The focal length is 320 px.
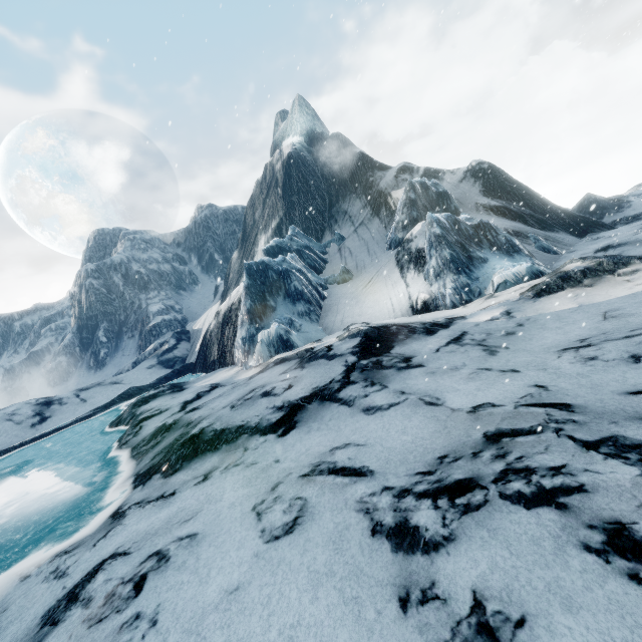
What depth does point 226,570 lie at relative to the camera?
4230 mm

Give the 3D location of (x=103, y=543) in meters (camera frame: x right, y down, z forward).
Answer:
(-4.19, 4.29, 6.19)

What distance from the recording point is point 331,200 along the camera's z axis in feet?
135

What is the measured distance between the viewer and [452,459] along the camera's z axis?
473 cm

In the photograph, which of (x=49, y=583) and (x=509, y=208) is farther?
(x=509, y=208)

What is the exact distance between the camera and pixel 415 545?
3469 millimetres

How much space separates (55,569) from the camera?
6113 millimetres

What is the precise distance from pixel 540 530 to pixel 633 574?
68 centimetres

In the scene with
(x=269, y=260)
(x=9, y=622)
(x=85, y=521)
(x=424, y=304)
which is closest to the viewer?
(x=9, y=622)

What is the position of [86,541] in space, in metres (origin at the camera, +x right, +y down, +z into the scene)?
(-4.97, 4.67, 6.81)

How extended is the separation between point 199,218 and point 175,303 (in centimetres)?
2613

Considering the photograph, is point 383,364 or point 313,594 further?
point 383,364

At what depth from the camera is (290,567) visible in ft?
12.9

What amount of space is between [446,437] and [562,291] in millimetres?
9953

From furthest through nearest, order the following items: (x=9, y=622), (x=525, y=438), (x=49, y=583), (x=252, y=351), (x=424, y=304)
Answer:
(x=252, y=351) → (x=424, y=304) → (x=49, y=583) → (x=9, y=622) → (x=525, y=438)

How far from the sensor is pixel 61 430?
2398 cm

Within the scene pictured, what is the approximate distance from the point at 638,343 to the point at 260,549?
26.7 feet

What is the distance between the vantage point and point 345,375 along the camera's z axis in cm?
995

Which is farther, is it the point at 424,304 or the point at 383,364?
the point at 424,304

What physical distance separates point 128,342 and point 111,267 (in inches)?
713

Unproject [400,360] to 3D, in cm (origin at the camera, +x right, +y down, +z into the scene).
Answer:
(250, 124, 1006)

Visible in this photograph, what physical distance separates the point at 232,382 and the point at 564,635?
1799cm

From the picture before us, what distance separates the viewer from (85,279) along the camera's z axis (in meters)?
59.6
